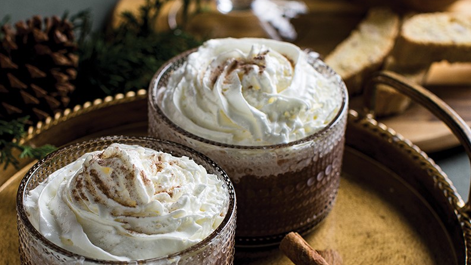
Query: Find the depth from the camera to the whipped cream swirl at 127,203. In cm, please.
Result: 55.0 centimetres
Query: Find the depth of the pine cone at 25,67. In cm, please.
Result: 70.4 centimetres
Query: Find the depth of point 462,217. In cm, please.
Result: 62.0 centimetres
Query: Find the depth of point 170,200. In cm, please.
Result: 55.6 centimetres
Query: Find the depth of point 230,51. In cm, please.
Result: 64.3 centimetres
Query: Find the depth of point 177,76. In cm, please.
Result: 64.5 centimetres
